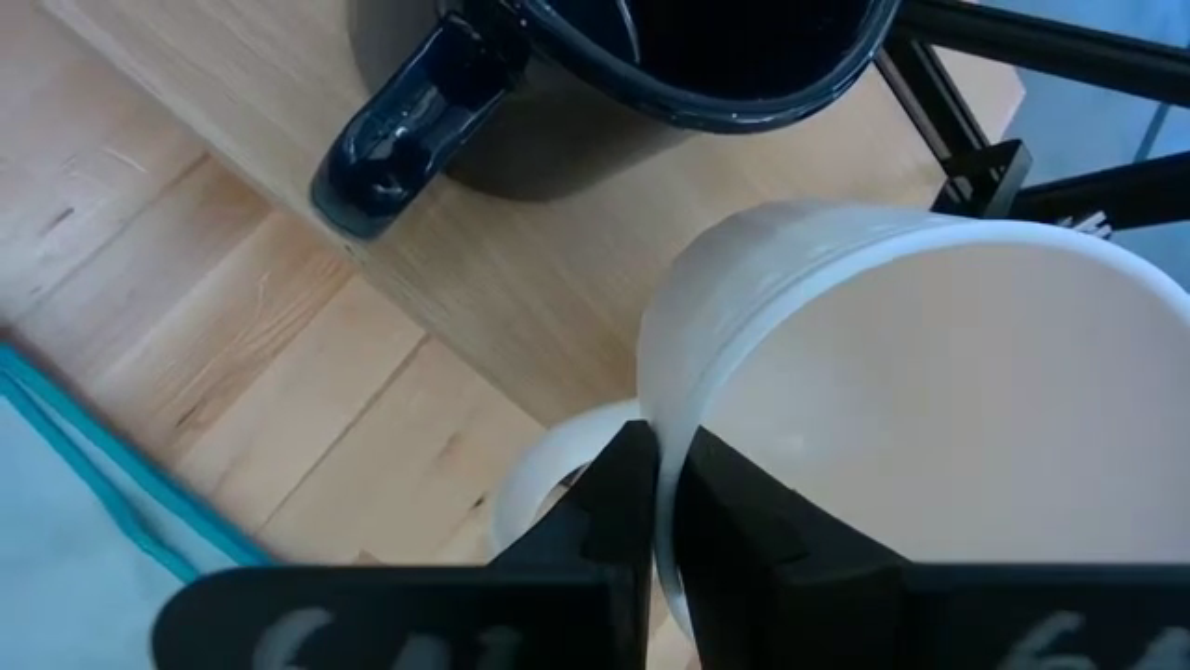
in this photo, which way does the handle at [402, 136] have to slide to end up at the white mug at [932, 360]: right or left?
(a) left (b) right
b
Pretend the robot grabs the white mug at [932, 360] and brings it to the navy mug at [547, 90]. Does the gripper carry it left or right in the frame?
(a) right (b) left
b
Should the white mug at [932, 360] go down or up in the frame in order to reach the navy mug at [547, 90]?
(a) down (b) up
b
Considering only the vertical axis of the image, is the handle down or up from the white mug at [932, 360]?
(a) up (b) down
a
